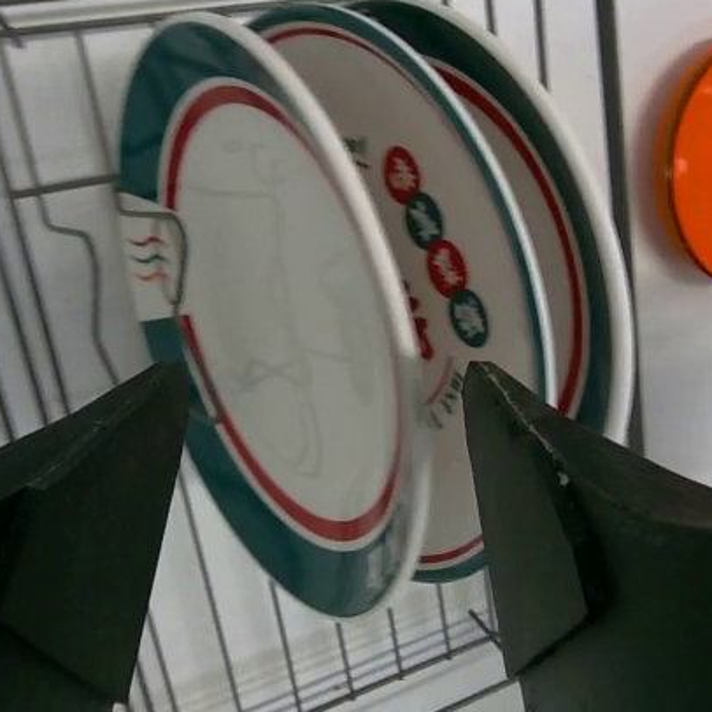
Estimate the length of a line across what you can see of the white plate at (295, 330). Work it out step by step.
True size ≈ 17.9 cm
Opposite edges: (171, 18), (376, 604)
Apparent size = √((376 - 171)² + (604 - 18)²) = 621 px
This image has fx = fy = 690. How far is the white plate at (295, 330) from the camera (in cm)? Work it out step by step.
Distance from the camera = focal length × true size / apparent size = 690 × 17.9 / 621 = 19.9 cm
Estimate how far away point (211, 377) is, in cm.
28.4
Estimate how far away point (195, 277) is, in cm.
27.3
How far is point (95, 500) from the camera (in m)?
0.097
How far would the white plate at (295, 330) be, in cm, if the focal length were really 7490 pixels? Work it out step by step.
Distance from the camera = focal length × true size / apparent size = 7490 × 17.9 / 621 = 215.9 cm
